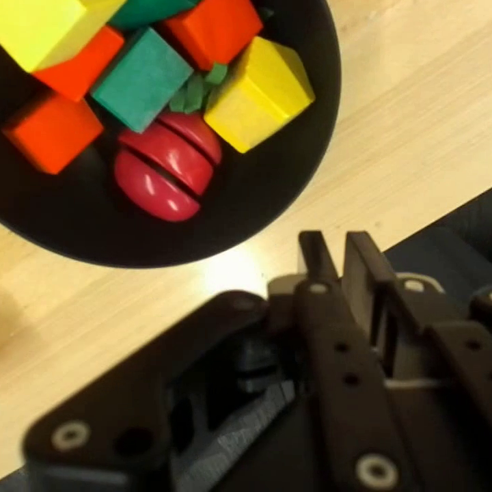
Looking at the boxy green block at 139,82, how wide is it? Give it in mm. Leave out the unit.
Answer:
26
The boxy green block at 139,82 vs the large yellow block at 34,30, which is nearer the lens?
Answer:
large yellow block
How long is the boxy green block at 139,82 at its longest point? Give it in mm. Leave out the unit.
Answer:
38
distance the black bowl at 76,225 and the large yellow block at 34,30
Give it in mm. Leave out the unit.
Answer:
95
